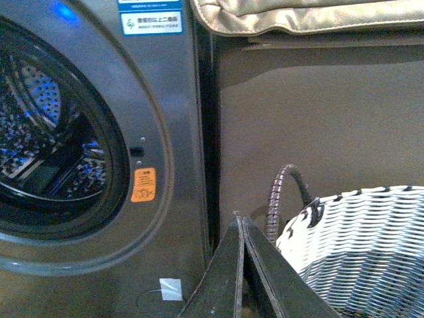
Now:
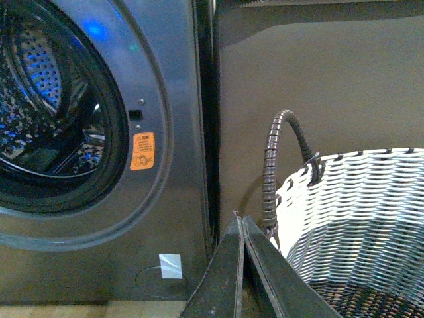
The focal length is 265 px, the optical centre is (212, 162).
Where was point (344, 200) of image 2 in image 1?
[342, 234]
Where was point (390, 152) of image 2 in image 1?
[388, 190]
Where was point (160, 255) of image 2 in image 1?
[161, 279]
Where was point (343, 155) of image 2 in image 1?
[342, 195]
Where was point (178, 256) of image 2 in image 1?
[178, 280]
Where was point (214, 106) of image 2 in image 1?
[215, 141]
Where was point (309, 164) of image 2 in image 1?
[308, 208]
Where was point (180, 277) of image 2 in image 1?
[180, 299]
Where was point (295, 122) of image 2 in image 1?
[295, 172]
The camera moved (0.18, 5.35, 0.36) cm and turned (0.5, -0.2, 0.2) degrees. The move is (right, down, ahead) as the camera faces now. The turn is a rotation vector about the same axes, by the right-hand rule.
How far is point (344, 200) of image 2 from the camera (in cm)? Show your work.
Match in image 1: (342, 234)
Lens distortion: small
Corrected for the turn = (342, 234) rotated by (-0.5, 0.2, -0.2) degrees = (344, 236)
Shift in y = 236 - 200 = 36 px
Pixels from centre = 236 - 162 = 74 px
Depth = (focal length * move down - pixels from centre * move ahead) / shift = (265 * 5.35 - 74 * 0.36) / 36 = (1417.75 - 26.64) / 36 = 1391.11 / 36 = 38.6 cm
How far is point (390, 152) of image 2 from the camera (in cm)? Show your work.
Match in image 1: (388, 190)
Lens distortion: small
Corrected for the turn = (388, 190) rotated by (-0.5, 0.2, -0.2) degrees = (390, 192)
Shift in y = 192 - 152 = 40 px
Pixels from centre = 192 - 162 = 30 px
Depth = (focal length * move down - pixels from centre * move ahead) / shift = (265 * 5.35 - 30 * 0.36) / 40 = (1417.75 - 10.8) / 40 = 1406.95 / 40 = 35.2 cm
